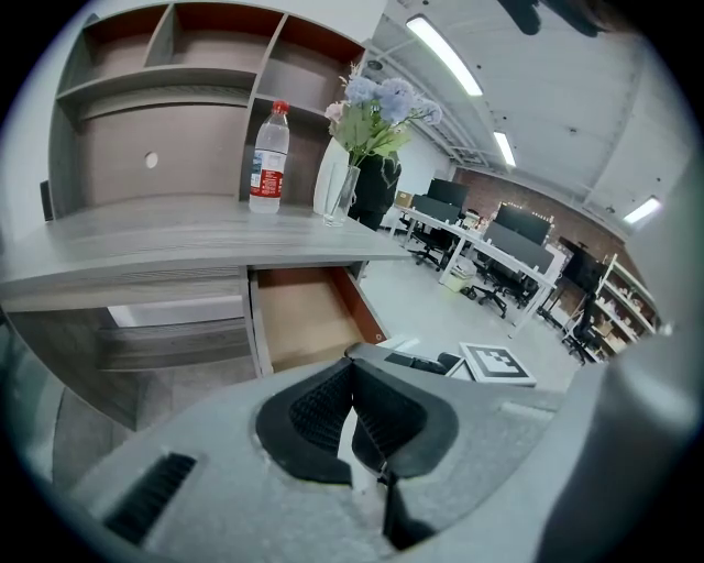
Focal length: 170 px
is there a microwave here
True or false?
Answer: false
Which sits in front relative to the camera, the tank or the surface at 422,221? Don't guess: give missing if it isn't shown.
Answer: missing
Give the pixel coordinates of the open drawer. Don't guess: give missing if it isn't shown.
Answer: 304,312
